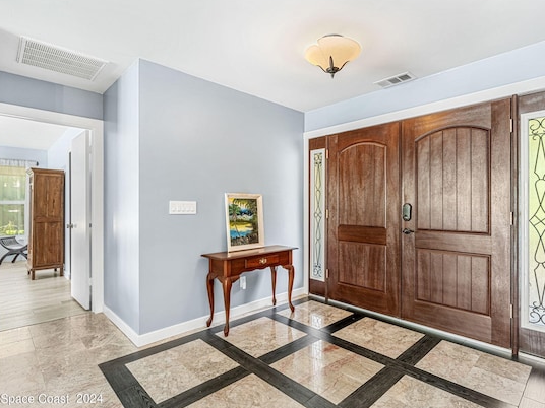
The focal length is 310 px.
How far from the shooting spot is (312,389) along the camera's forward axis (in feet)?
6.78

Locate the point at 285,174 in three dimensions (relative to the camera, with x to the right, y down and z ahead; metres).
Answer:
(0.17, -0.38, 3.96)

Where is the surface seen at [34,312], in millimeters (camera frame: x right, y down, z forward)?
(-2662, 1211, 3610)

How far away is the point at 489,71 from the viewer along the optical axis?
2.55 m

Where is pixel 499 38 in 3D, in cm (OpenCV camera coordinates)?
(171, -125, 226)

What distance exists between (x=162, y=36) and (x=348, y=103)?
2.16 m

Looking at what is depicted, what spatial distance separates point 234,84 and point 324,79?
37.3 inches

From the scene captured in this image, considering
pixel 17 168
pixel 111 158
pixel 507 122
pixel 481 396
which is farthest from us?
pixel 17 168

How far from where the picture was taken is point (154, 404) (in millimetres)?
1937

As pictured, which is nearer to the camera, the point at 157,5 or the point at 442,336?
the point at 157,5

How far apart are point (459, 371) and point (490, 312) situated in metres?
0.66

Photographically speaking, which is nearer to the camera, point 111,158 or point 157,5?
point 157,5

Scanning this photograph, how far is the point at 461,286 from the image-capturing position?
8.92ft

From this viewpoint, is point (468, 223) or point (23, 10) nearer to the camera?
point (23, 10)

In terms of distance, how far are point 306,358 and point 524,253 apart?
1.93 metres

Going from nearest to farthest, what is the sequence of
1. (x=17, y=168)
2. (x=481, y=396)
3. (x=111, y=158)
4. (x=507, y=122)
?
(x=481, y=396) → (x=507, y=122) → (x=111, y=158) → (x=17, y=168)

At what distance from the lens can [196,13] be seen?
208 centimetres

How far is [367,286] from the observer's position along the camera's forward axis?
11.3ft

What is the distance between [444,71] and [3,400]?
13.7 feet

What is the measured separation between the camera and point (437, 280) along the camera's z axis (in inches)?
113

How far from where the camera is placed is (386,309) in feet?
10.7

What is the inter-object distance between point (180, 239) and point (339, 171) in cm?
197

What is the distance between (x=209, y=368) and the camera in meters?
2.34
